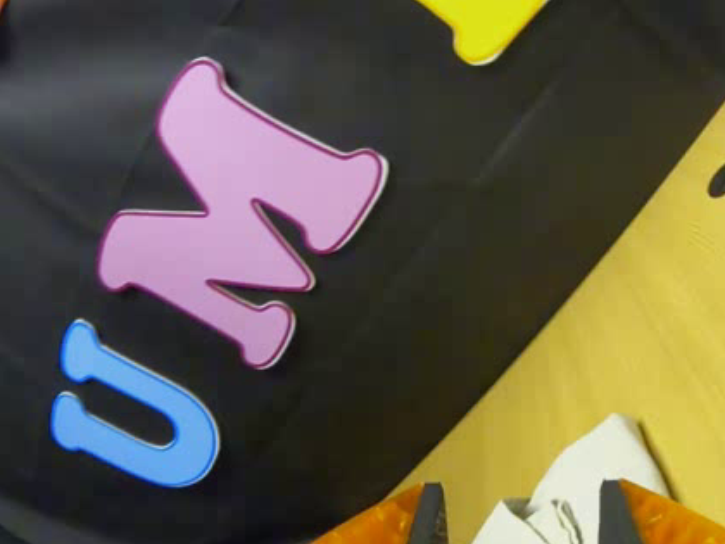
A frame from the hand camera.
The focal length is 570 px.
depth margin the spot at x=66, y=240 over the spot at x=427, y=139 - 0.10 metres
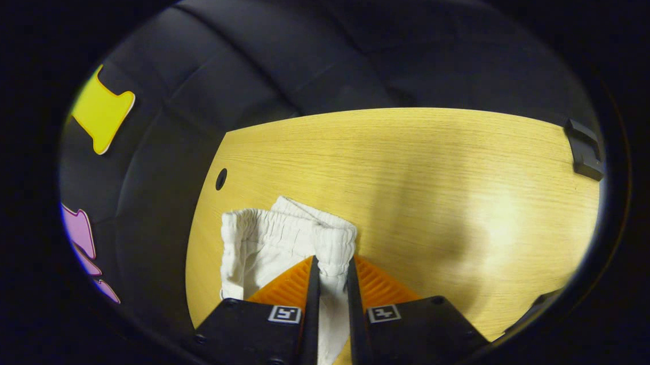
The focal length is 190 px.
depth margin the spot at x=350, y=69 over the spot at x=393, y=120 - 0.23 metres
